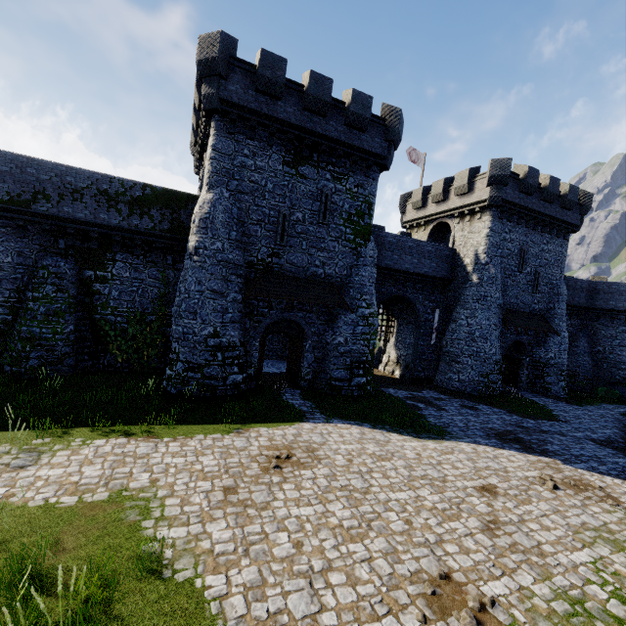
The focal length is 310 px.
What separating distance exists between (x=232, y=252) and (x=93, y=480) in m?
10.9

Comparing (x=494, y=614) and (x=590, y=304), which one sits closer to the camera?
(x=494, y=614)

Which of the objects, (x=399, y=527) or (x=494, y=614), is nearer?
(x=494, y=614)

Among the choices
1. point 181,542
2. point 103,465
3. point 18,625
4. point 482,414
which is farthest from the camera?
point 482,414

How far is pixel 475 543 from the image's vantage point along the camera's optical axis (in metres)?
6.95

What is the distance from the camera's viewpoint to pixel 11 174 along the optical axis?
14.6 m

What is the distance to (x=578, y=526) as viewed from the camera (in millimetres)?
8000

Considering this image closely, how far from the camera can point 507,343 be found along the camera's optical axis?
24.9m

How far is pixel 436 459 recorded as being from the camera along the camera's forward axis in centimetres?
1080

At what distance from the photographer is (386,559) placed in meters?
6.17

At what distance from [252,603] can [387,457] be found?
21.3 ft

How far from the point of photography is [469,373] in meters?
22.9

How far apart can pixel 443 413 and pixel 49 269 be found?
70.7 ft

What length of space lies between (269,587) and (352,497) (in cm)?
326

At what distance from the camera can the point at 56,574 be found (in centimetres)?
505

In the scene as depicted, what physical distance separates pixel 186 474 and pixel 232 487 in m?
1.31

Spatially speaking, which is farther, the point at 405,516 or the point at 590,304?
the point at 590,304

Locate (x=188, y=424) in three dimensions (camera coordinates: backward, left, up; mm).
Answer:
(-11203, 4464, -4009)

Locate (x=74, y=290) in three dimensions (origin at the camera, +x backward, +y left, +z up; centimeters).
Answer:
(-1585, 1206, 116)

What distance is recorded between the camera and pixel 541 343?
1037 inches

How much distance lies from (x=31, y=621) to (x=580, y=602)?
896 centimetres

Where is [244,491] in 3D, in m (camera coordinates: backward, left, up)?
(-7.73, 1.70, -4.41)

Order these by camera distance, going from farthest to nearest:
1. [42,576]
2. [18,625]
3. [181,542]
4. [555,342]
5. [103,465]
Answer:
[555,342]
[103,465]
[181,542]
[42,576]
[18,625]
